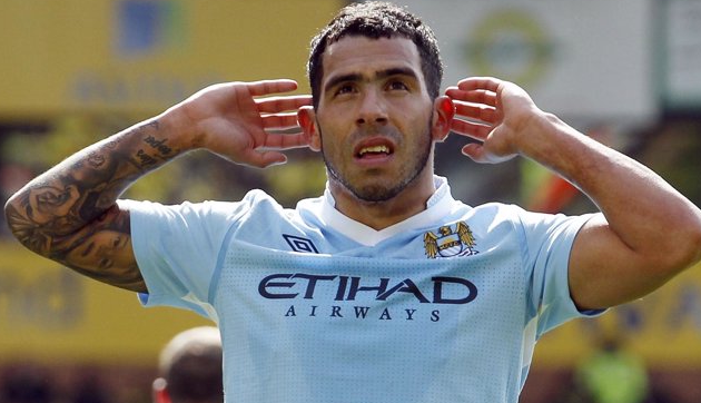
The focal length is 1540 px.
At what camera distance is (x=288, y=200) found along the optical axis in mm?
17458

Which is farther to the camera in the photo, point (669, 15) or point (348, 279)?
point (669, 15)

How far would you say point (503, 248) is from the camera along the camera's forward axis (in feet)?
14.3

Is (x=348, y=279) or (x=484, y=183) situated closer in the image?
(x=348, y=279)

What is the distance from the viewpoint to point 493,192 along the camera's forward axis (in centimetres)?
1804

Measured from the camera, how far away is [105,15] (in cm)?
1801

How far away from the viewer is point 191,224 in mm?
4558

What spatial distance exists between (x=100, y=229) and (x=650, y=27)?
14192 mm

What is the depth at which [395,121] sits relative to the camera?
4.38 metres

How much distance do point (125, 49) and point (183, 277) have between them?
13692 mm

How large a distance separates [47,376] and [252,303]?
45.8 feet

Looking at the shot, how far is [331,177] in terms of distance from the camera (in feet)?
15.1

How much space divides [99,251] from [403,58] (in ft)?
3.48

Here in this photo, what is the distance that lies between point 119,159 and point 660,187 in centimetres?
160

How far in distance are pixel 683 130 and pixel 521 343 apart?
14.3m

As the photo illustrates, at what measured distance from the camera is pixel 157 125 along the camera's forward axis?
15.3 feet

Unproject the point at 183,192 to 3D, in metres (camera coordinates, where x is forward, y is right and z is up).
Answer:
(17.54, -1.90, 0.11)

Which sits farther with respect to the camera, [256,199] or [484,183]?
[484,183]

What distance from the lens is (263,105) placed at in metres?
4.89

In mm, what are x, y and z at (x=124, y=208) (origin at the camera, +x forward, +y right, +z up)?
(4672, -685, -22)

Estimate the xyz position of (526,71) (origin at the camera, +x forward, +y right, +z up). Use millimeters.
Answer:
(17912, 2048, 1505)
